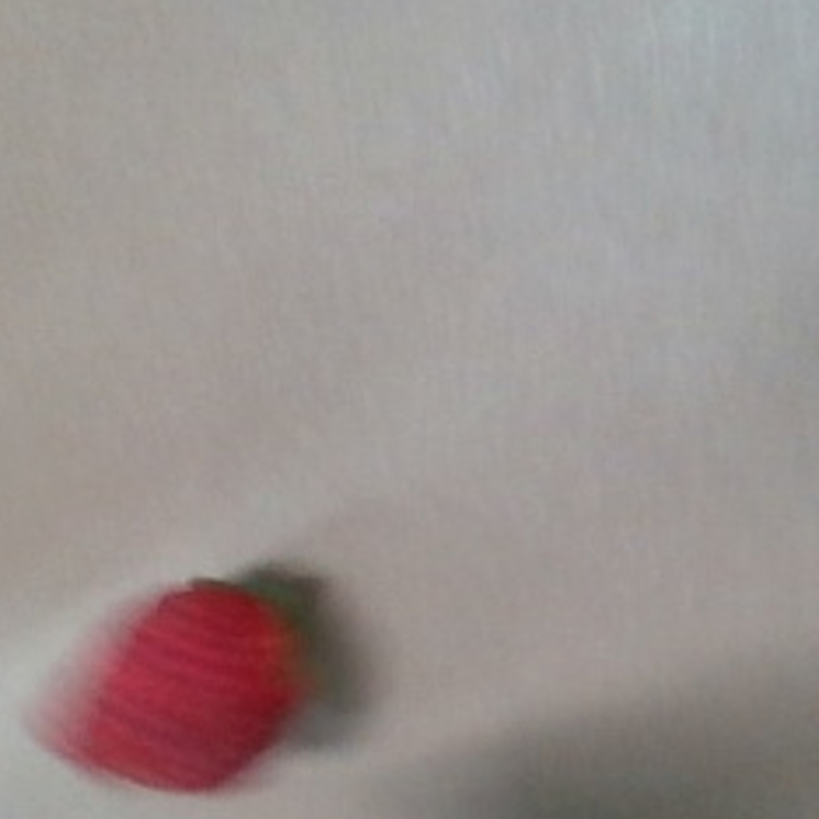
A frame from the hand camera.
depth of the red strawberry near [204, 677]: 20.2cm.
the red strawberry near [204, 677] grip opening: 4.1cm.
